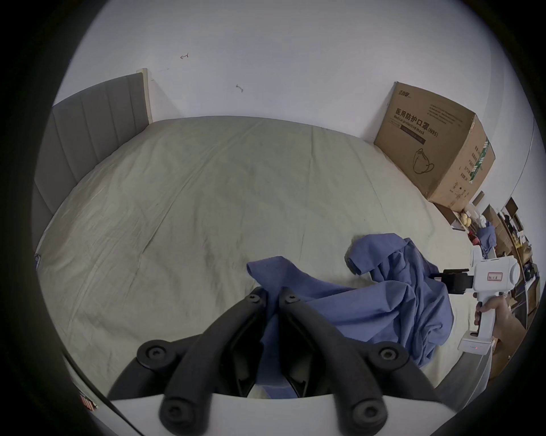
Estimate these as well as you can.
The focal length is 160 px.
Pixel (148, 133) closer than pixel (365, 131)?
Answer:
yes
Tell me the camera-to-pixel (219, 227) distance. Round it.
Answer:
0.27m
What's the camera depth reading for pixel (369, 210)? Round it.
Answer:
0.36m
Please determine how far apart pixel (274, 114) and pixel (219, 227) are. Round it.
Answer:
0.83m
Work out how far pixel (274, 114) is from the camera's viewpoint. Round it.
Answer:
0.81m
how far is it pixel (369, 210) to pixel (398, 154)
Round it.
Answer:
0.68m
